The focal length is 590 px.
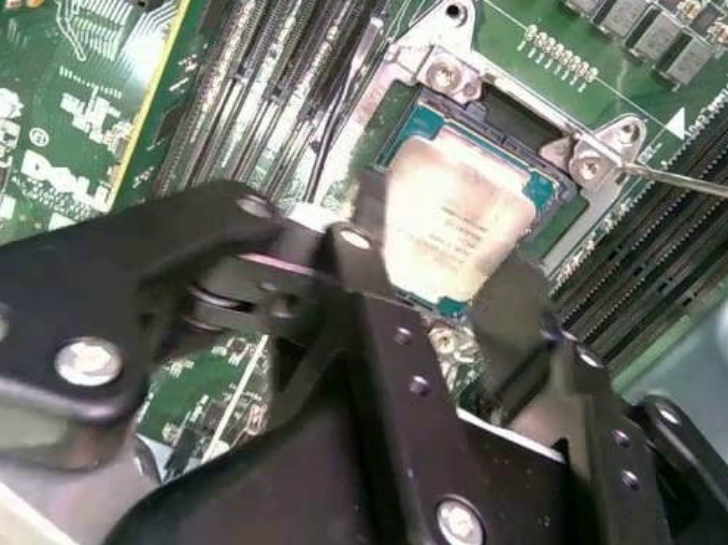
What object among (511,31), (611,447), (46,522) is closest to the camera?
(46,522)

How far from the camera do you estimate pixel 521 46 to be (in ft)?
0.474

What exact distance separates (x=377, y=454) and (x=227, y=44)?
0.117 meters

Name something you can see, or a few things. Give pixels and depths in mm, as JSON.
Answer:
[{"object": "cpu", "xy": [444, 226], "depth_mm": 164}, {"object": "open socket", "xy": [503, 138], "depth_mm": 154}]

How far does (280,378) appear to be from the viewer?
0.105 m

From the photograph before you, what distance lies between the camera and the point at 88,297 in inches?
2.83

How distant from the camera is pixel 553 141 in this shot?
154 mm

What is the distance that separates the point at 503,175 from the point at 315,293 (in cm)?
7.7

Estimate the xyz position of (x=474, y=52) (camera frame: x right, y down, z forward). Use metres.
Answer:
(0.028, -0.055, 0.146)

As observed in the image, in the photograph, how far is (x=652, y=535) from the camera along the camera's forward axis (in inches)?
2.86

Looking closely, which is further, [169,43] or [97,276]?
[169,43]

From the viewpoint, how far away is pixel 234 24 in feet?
0.480

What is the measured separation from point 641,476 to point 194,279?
2.92 inches

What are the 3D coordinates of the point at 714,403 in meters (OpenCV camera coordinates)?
(0.104, 0.039, 0.166)

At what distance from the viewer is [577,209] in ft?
0.543

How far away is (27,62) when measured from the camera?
15.8 centimetres
